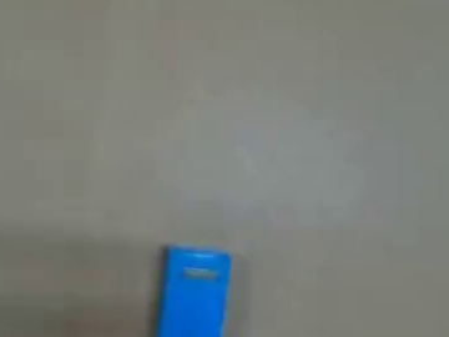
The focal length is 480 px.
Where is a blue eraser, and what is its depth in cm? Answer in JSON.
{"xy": [196, 273], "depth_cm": 39.4}
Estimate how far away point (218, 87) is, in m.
0.429
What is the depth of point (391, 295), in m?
0.432
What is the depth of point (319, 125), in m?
0.430
